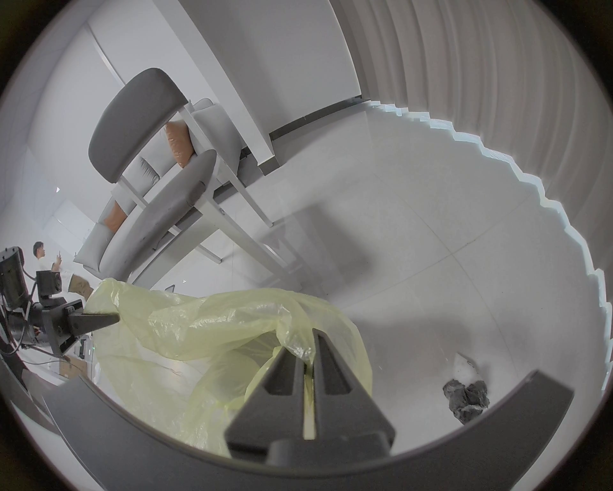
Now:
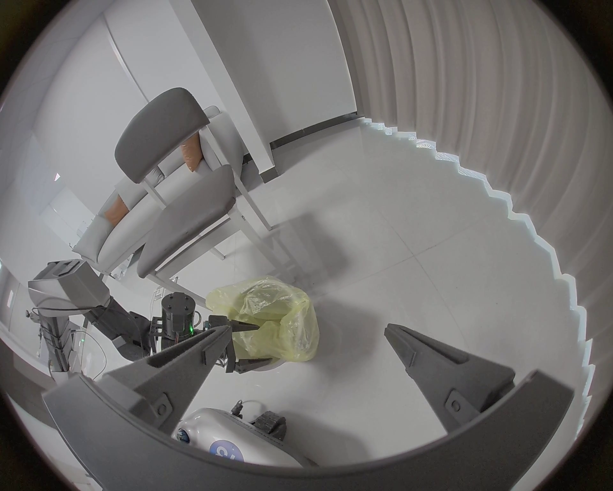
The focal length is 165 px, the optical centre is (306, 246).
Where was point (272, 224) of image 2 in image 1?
[274, 220]
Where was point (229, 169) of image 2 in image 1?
[211, 155]
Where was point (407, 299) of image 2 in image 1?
[447, 309]
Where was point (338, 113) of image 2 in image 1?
[341, 98]
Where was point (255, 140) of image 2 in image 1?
[252, 131]
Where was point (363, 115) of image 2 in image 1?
[369, 99]
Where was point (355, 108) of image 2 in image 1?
[360, 92]
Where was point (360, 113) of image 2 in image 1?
[366, 97]
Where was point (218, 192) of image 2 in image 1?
[189, 178]
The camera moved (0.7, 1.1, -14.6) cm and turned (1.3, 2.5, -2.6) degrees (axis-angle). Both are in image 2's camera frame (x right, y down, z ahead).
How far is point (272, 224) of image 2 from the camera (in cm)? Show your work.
Match in image 1: (274, 220)
Lens distortion: small
Without the rotation = (274, 220) rotated by (-1.3, -2.5, 2.6) degrees = (268, 222)
Disparity in x = 268 − 272 = -4 px, too small to triangulate
Depth by eye ≈ 94.5 cm
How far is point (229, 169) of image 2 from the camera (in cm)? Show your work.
Match in image 1: (211, 155)
Lens distortion: too large to triangulate
Depth by eye ≈ 52.1 cm
